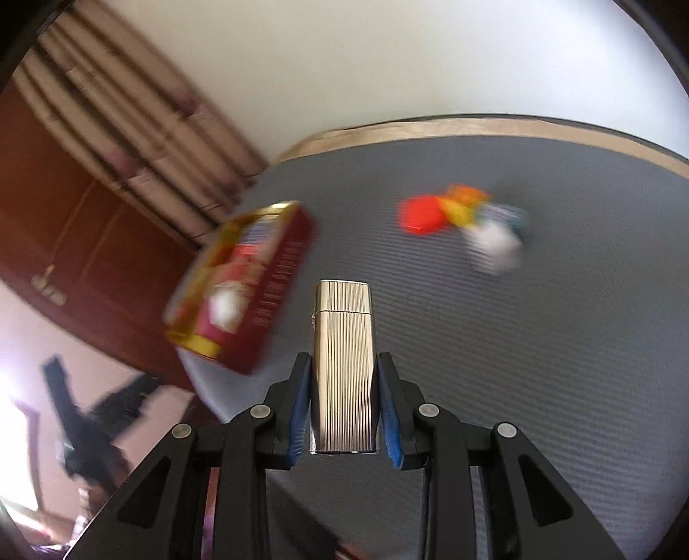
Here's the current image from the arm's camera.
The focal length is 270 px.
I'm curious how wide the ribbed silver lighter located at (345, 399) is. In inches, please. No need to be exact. 1 in
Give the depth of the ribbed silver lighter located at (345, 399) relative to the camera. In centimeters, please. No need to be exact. 10 cm
